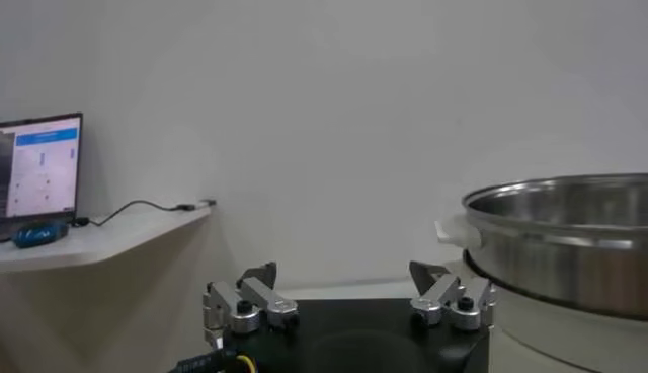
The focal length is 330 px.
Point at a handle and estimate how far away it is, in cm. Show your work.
Location: (458, 233)
Opposite edges: (438, 235), (477, 230)
Apparent size = √((477 − 438)² + (235 − 230)²) = 39 px
Physical size ≈ 4.2 cm
Depth = focal length × physical size ÷ apparent size = 330 × 4.2 ÷ 39 = 35.5 cm
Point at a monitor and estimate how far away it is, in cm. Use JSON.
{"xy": [38, 141], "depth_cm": 76.7}
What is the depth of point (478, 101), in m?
0.665
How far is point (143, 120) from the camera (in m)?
0.752
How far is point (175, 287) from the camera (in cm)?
78.7
